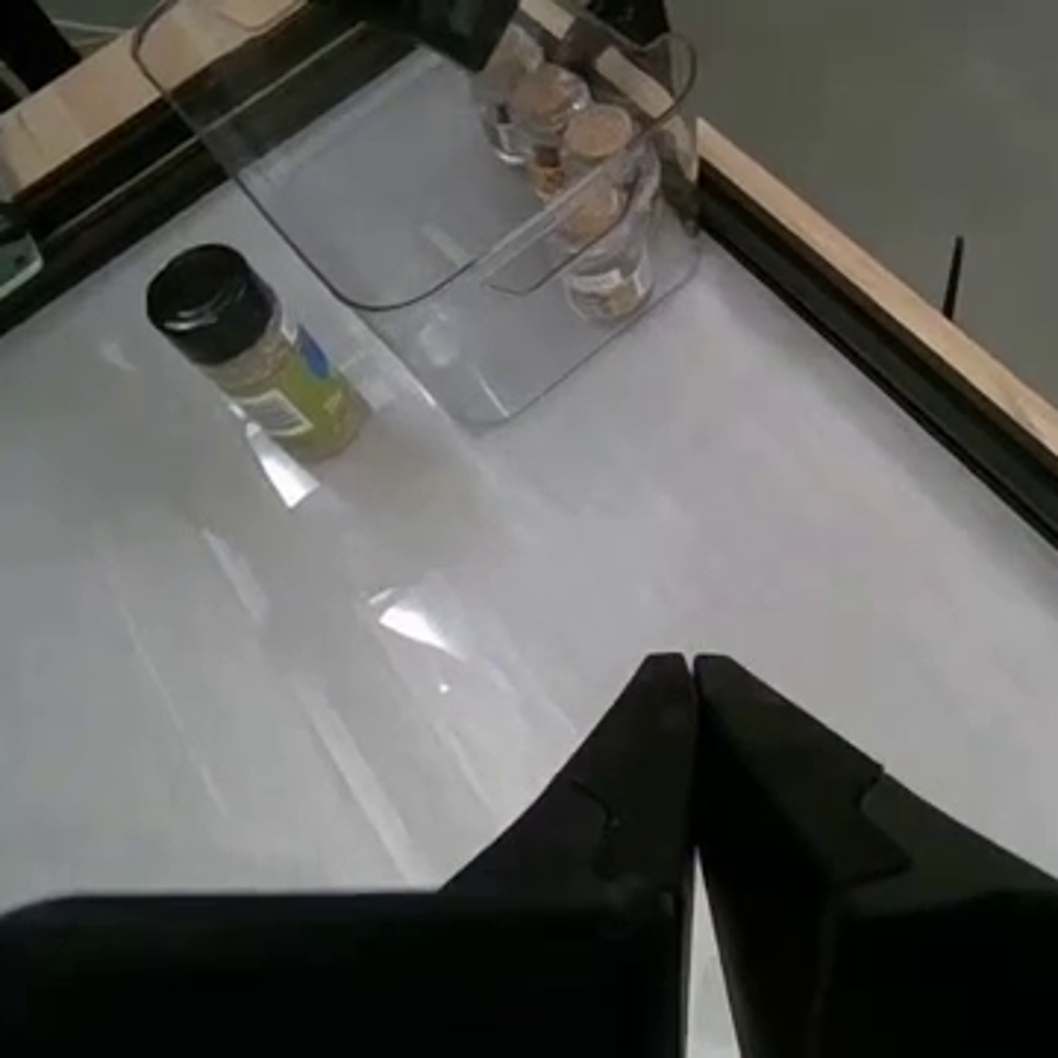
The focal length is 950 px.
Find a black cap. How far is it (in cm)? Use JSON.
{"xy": [210, 295], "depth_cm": 36.6}
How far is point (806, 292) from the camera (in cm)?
42.6
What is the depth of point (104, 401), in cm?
50.5
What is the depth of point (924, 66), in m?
1.599
